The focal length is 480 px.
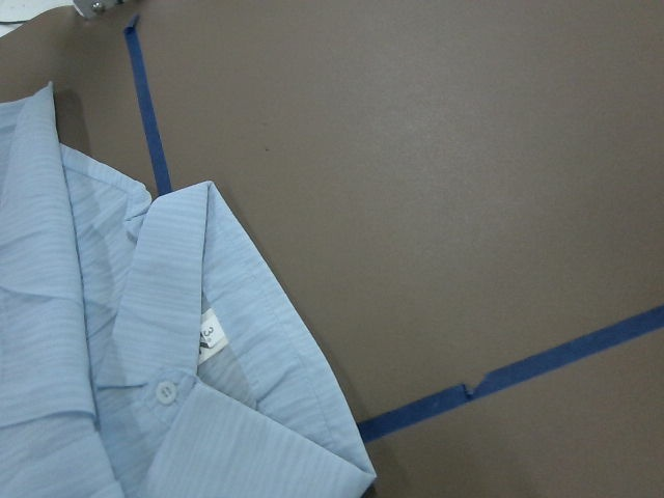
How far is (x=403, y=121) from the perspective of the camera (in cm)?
31.1

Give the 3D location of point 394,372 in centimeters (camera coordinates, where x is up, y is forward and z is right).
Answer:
(-6.6, 25.0, 3.2)

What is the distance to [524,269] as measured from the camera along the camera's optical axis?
0.260 meters

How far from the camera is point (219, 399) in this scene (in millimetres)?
258

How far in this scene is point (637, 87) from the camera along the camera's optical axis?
291mm

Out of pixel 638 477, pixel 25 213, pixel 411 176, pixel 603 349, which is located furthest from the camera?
pixel 25 213

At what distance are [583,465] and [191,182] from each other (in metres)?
0.274

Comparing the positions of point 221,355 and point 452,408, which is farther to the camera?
point 221,355

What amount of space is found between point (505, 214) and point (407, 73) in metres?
0.121

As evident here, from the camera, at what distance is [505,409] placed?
0.235 meters

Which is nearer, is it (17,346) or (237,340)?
(237,340)

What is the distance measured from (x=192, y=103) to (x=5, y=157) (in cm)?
14.8

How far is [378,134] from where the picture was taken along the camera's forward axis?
31.0cm

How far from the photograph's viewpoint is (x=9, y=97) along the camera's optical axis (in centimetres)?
38.4

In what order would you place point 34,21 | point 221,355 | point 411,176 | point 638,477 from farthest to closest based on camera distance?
point 34,21 > point 411,176 > point 221,355 > point 638,477

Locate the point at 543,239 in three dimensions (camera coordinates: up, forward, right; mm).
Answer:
(5, 265, 116)

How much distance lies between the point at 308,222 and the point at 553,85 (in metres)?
0.176

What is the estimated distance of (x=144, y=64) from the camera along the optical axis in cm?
37.1

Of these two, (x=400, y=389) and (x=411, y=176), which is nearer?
(x=400, y=389)

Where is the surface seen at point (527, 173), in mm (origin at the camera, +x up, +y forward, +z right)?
(43, 281, 114)

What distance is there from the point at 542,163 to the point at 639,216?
0.059 m

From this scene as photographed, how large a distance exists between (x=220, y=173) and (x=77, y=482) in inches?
7.70

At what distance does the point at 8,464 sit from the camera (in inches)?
10.44
